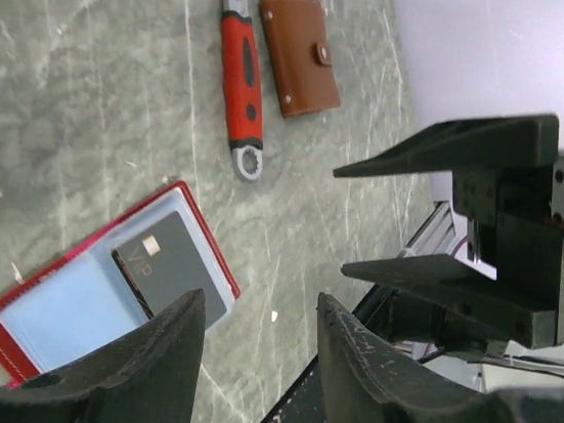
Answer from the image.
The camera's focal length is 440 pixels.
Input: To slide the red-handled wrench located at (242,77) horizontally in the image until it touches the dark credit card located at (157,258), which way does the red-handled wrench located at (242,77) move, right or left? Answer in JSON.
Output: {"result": "left"}
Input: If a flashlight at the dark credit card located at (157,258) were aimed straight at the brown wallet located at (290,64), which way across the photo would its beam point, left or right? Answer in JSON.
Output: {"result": "right"}
